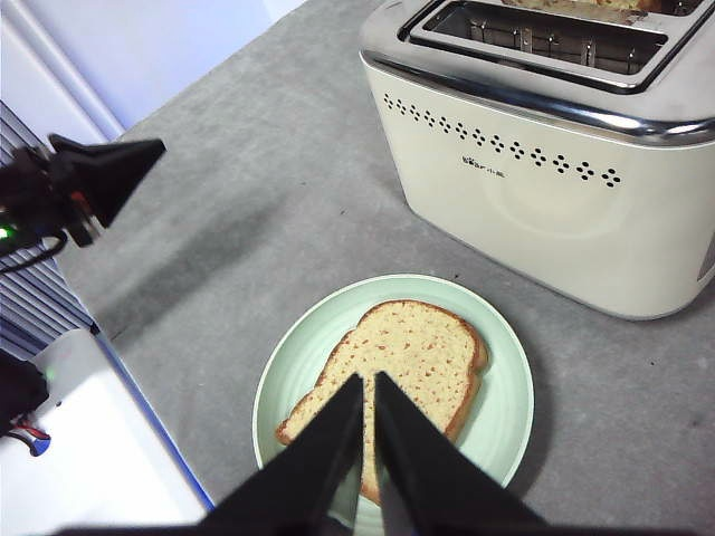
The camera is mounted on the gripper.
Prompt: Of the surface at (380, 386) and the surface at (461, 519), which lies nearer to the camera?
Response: It looks like the surface at (461, 519) is nearer.

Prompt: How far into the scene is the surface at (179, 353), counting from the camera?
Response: Its depth is about 46.4cm.

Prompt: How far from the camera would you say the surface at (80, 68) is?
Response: Around 115.3cm.

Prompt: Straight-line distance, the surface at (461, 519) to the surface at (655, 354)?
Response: About 33.1cm.

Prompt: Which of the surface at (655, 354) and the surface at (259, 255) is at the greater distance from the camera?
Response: The surface at (259, 255), I'd say.

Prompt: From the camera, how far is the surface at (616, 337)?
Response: 35.6cm.

